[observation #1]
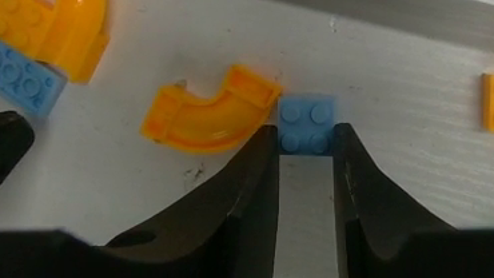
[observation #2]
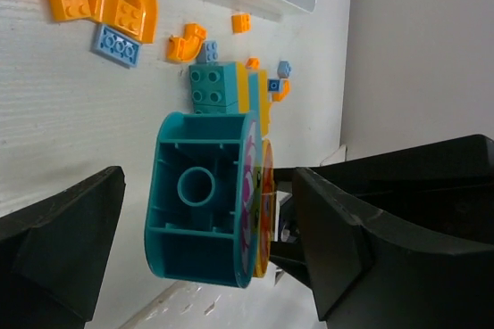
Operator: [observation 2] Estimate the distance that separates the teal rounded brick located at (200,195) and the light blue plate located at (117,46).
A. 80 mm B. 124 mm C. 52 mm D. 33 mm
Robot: B.
